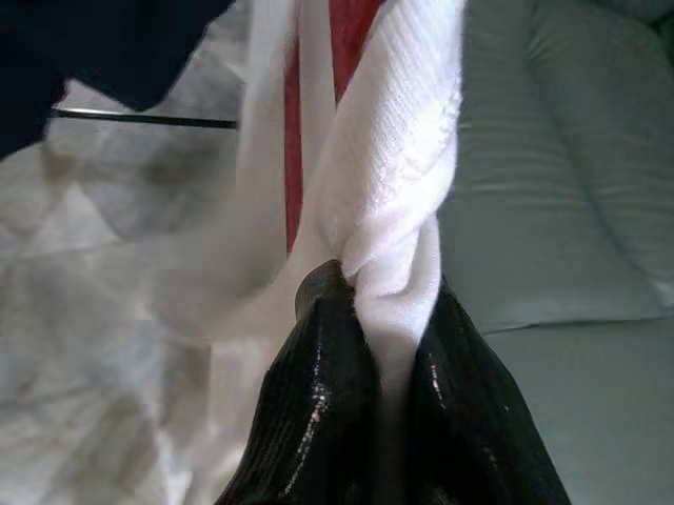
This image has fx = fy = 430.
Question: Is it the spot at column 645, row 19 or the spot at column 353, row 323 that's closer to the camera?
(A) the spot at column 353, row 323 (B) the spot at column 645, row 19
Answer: (A)

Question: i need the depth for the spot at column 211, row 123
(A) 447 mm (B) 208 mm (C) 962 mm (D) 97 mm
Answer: (C)

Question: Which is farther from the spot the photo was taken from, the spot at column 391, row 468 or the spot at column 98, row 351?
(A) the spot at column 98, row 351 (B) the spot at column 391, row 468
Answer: (A)

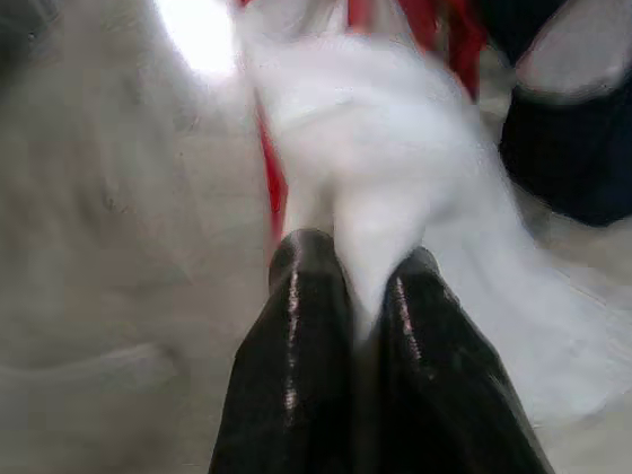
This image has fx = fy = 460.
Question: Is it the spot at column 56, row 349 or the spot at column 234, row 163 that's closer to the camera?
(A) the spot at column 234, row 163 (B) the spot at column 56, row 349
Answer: (B)

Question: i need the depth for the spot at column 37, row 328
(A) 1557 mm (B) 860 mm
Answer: (B)

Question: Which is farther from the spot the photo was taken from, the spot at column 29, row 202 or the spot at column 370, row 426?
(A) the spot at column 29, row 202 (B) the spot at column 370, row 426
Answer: (A)

